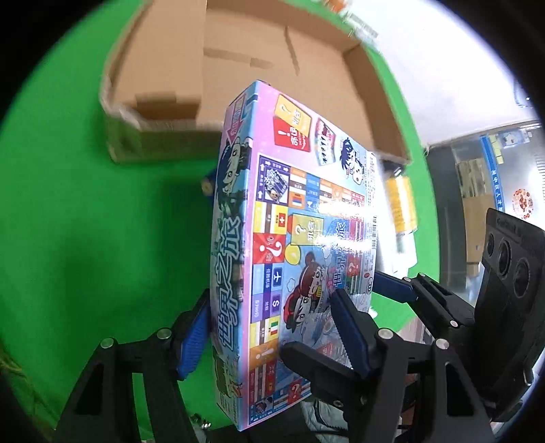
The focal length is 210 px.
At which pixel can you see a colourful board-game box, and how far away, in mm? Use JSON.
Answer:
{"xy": [306, 218], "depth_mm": 100}

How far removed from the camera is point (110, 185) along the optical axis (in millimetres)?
143

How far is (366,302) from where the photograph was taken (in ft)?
0.51

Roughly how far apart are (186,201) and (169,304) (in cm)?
9.7

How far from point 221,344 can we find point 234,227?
6.0 cm

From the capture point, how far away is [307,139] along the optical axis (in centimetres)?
9.8

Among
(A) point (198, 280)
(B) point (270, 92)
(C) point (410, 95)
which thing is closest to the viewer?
(B) point (270, 92)

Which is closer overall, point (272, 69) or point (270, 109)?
point (270, 109)

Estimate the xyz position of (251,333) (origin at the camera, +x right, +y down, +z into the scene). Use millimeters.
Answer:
(-10, 43, 84)

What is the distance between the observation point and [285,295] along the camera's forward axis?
0.10 m

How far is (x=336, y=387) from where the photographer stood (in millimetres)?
63

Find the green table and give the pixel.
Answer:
(85, 204)

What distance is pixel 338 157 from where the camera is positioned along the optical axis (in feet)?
0.38

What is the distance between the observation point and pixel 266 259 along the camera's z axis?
0.282ft

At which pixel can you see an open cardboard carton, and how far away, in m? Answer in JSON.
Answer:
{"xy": [272, 68], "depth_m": 0.237}

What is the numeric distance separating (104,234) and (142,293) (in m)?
0.06

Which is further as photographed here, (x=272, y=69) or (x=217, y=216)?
(x=272, y=69)

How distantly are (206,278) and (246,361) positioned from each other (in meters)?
0.12

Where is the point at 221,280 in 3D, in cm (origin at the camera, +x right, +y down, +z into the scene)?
(-2.3, 2.0, 8.9)

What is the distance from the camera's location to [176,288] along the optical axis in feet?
0.56
